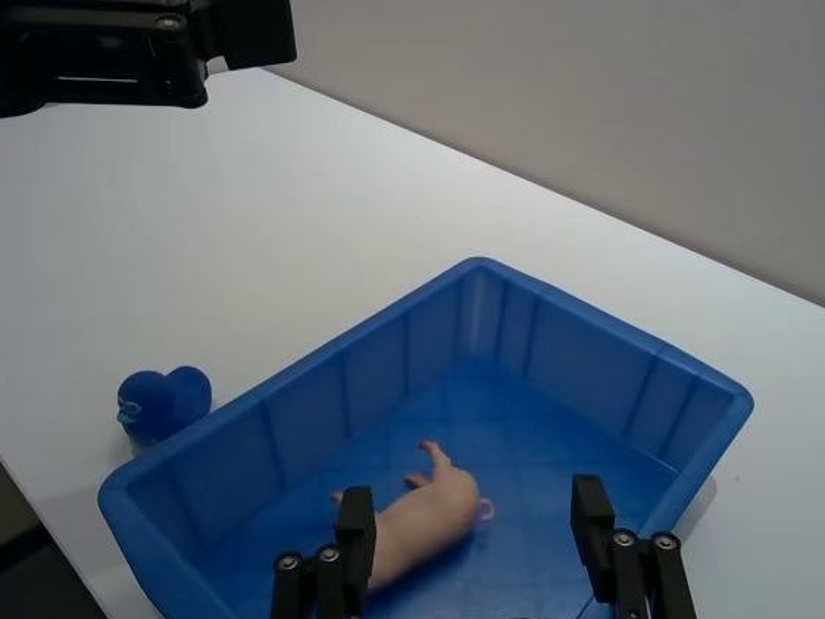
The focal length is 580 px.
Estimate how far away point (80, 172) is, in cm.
56.3
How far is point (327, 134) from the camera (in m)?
0.67
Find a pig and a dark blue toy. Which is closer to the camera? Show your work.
Pig: at (427, 521), depth ≈ 26.5 cm
Dark blue toy: at (159, 405), depth ≈ 30.8 cm
Comparison: 26.5 < 30.8
Closer to the camera: pig
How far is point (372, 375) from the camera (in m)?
0.32
